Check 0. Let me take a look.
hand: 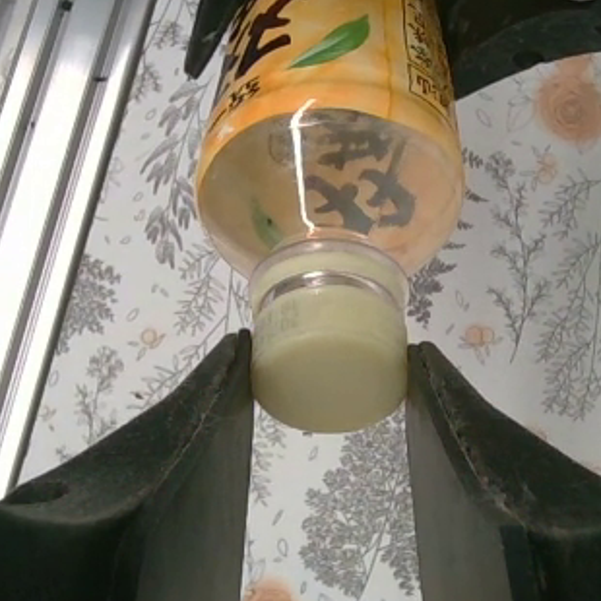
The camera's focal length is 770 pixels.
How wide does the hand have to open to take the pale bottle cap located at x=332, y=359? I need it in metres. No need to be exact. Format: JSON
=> {"estimate_m": 0.03}
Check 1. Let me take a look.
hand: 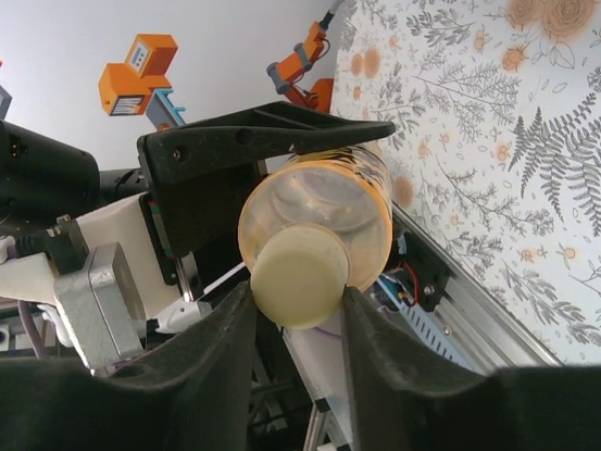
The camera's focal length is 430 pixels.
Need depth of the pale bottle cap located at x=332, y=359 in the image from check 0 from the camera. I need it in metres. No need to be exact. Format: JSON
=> {"estimate_m": 0.14}
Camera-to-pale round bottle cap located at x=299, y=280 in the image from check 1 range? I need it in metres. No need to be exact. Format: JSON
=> {"estimate_m": 0.14}
